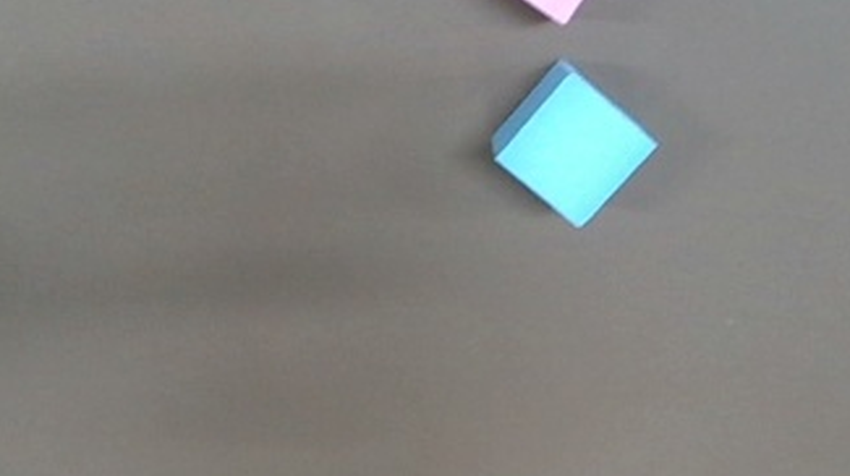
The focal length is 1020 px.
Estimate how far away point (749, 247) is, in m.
0.60
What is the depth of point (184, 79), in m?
0.59
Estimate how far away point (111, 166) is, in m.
0.61
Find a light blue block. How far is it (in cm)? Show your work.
Position in the image: (566, 142)
Endpoints: (523, 103), (616, 187)
Apparent size = √((616 − 523)² + (187 − 103)²) = 125 px
Real size ≈ 6.6 cm
Depth = focal length × real size / apparent size = 1020 × 6.6 / 125 = 53.9 cm
